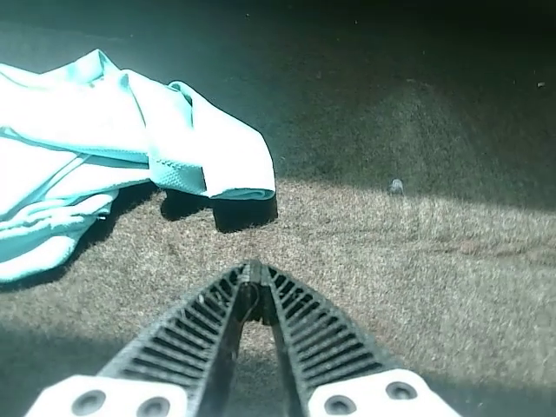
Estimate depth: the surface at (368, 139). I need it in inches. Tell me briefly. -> The distance between the lens and the surface at (368, 139) is 10.1 in.
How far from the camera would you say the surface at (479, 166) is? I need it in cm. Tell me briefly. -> The camera is separated from the surface at (479, 166) by 25.2 cm.
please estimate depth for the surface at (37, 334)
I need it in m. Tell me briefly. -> The distance between the lens and the surface at (37, 334) is 0.176 m.
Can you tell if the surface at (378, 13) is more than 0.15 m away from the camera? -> yes
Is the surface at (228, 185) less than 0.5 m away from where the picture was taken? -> yes
